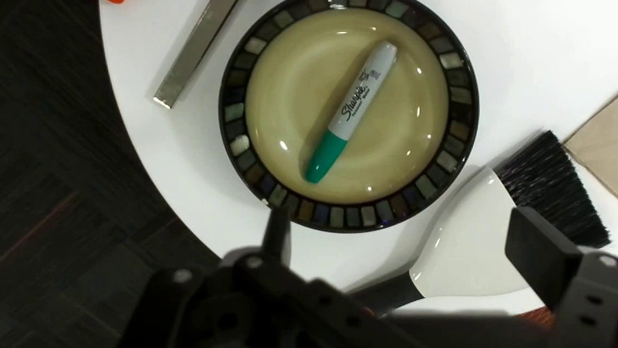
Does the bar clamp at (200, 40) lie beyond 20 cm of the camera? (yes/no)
Yes.
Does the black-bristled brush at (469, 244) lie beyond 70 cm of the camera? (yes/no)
No.
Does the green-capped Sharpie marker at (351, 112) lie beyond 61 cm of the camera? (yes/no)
No.
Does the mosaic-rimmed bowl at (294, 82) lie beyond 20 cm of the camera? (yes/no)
Yes.
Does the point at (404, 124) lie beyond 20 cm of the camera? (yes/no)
Yes.
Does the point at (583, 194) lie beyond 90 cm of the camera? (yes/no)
No.
